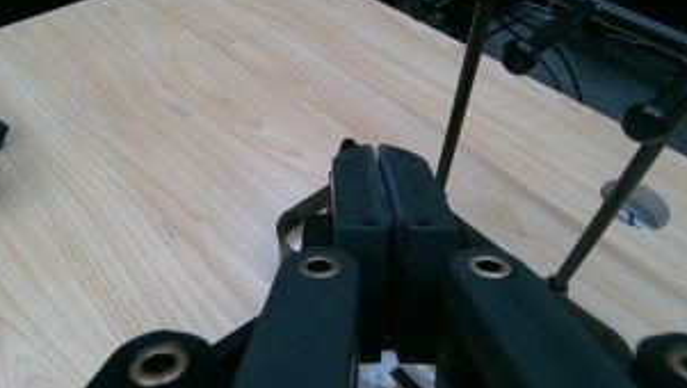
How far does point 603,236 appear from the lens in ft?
1.17

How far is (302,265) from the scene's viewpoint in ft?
0.24

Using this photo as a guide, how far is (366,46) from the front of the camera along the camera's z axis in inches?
19.71

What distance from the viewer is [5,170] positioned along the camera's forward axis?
1.194 feet

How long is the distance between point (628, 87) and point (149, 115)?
5.275 ft

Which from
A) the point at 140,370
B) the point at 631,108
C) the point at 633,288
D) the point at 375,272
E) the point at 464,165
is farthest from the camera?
the point at 464,165

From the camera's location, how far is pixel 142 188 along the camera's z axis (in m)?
0.36

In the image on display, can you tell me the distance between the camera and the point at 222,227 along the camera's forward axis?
341 millimetres

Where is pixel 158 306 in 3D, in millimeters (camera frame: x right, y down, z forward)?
(-112, 68, 299)

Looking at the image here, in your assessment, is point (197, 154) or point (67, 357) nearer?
point (67, 357)

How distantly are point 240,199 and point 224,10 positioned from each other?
27.7 cm

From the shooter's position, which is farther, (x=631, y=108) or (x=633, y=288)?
(x=633, y=288)

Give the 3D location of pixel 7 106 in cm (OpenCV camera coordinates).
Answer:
(-28.7, -7.5, 41.1)

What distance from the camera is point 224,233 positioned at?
1.106 ft

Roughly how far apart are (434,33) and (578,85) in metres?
1.24

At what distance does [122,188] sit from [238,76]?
15.7 centimetres

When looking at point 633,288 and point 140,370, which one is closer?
point 140,370

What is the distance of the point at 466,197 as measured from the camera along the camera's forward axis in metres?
0.37

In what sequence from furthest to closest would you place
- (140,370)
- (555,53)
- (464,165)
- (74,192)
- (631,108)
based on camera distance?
(555,53) → (464,165) → (74,192) → (631,108) → (140,370)

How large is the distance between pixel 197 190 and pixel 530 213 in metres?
0.24

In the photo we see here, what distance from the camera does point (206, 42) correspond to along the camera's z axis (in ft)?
1.61

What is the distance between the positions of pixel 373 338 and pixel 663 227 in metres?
0.36

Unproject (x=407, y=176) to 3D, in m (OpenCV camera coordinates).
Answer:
(0.013, -0.003, 0.098)
